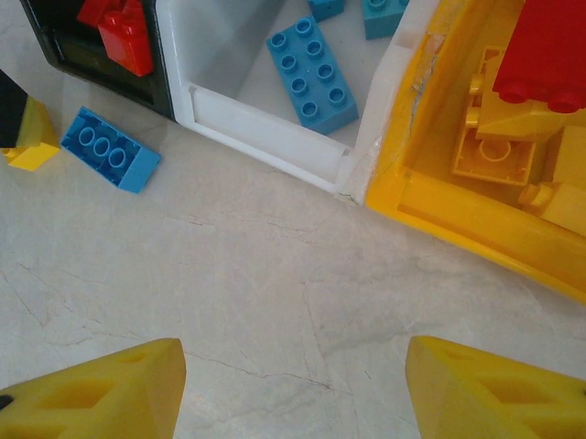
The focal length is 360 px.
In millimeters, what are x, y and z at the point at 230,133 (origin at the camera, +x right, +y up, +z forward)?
(-32, 47, 194)

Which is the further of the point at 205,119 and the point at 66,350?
the point at 66,350

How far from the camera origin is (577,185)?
162 millimetres

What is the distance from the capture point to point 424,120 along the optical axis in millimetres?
152

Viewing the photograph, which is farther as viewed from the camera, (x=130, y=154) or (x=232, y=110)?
(x=130, y=154)

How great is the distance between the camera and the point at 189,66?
186 millimetres

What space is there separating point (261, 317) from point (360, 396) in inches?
2.72

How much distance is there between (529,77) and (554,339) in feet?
0.407

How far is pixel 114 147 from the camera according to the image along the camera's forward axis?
0.784ft

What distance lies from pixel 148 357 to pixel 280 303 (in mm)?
136

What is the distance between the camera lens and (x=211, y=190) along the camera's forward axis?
23.4cm

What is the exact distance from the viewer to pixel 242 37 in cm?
20.9

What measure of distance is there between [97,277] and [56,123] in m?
0.131

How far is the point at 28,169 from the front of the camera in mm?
278

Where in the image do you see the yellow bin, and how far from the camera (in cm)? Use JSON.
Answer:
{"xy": [458, 215], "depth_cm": 15.4}

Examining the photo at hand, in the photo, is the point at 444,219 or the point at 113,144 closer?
the point at 444,219

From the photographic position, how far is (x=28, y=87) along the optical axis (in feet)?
0.974

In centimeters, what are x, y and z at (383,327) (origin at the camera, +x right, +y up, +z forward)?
(5.1, -5.8, 19.3)
